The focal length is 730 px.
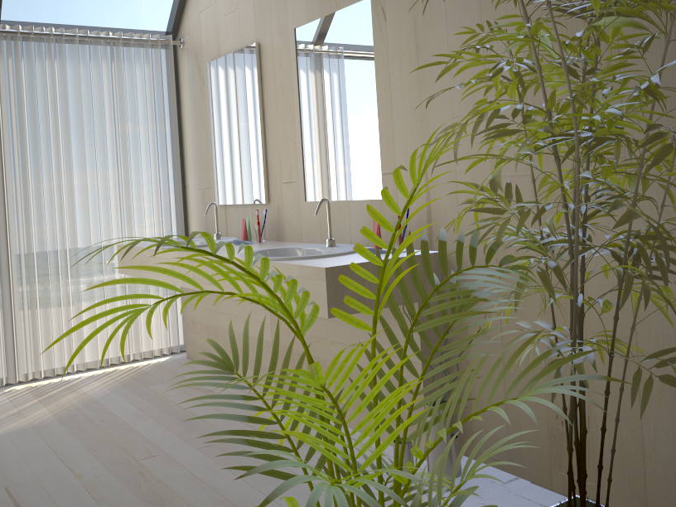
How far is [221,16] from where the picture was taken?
167 inches

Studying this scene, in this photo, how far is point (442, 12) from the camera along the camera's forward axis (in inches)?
105

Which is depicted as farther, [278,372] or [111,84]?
[111,84]

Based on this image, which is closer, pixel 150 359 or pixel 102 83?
pixel 102 83

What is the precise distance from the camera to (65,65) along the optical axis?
14.4 ft

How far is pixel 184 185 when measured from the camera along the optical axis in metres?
4.95

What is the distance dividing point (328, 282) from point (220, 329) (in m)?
1.94

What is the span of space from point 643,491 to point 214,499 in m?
1.40

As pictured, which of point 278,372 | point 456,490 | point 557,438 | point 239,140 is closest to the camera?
point 456,490

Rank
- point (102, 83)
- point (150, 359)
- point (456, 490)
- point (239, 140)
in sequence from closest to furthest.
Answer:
point (456, 490) → point (239, 140) → point (102, 83) → point (150, 359)

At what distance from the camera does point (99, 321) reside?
462 cm

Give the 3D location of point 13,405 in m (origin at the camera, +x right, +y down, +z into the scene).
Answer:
(-1.71, 0.79, 4.02)

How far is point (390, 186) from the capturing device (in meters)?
3.05

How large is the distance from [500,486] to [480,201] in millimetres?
1219

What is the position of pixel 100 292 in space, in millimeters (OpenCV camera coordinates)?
(-1455, 236, 4593)

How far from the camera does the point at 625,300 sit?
4.54ft

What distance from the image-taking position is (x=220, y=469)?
9.52ft

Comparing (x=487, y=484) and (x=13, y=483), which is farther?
(x=13, y=483)

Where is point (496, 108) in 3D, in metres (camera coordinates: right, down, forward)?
(0.33, -0.30, 1.48)

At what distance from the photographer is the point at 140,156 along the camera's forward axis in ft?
15.3

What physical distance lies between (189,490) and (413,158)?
6.75 feet

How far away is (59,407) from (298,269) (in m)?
1.93

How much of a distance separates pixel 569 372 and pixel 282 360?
67.3 inches
